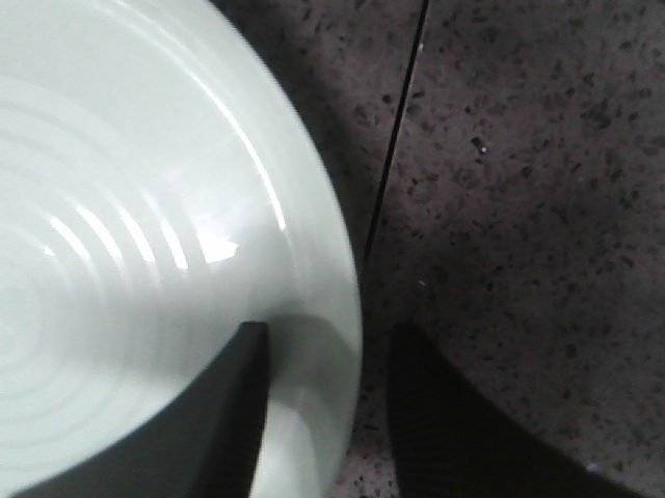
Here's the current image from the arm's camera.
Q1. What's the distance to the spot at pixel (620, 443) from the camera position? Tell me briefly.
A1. Somewhere near 12.7 cm.

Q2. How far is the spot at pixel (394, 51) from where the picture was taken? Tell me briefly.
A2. Its depth is about 10.7 cm.

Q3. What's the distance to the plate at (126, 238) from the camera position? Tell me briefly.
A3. It's about 11.5 cm away.

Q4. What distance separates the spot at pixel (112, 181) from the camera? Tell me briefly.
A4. The camera is 11.2 cm from the spot at pixel (112, 181).

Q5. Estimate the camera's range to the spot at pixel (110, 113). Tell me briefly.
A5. Around 10.7 cm.

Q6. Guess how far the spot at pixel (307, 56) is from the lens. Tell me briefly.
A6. I'd say 10.9 cm.

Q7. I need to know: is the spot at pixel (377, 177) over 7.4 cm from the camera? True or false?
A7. True

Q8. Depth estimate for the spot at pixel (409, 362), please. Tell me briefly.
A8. Close to 9.6 cm.

